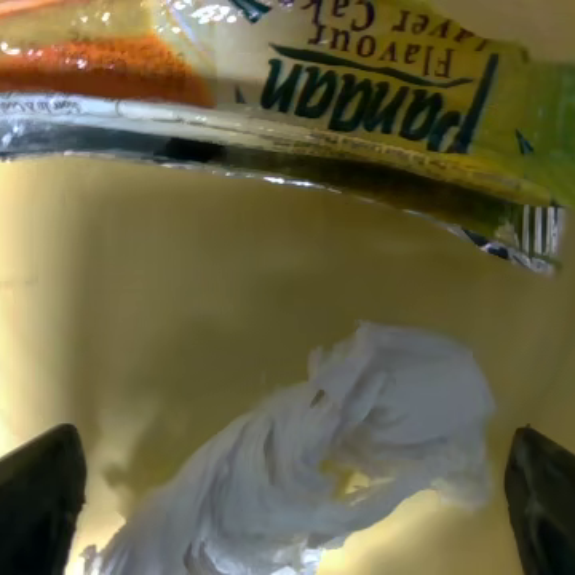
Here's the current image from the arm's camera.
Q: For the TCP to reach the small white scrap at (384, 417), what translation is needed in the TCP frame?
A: 0.7 inches right, then 0.5 inches up, then 0.1 inches forward.
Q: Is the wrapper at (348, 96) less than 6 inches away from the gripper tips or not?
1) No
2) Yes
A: 2)
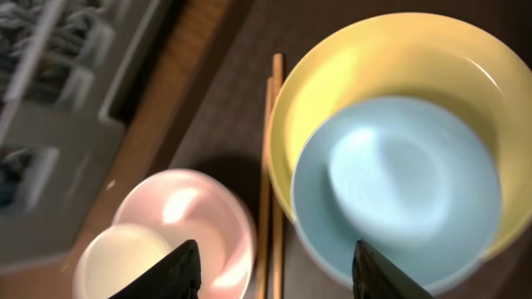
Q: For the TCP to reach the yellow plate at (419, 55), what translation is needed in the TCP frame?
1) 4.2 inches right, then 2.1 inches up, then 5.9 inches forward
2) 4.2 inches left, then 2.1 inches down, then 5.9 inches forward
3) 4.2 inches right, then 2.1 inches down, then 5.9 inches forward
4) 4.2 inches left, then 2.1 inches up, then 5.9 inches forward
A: 1)
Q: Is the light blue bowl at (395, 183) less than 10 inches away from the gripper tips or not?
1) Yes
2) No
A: 1)
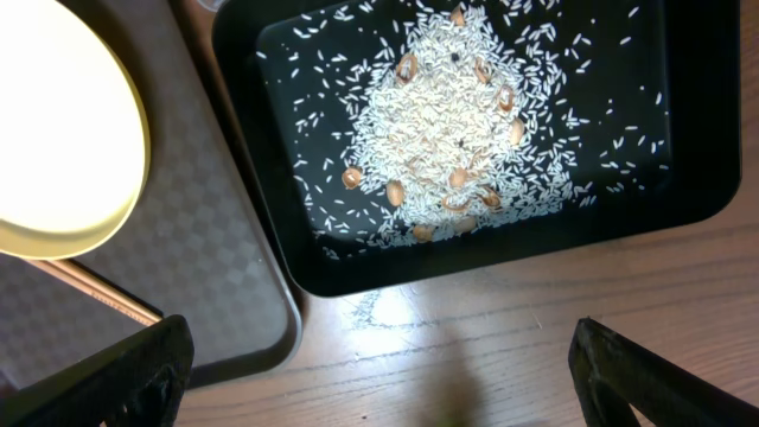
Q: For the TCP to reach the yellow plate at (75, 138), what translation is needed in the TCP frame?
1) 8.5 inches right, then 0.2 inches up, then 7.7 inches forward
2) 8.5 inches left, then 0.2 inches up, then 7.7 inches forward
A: 2)
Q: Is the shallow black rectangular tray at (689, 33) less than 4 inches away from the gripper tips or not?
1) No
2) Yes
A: 1)
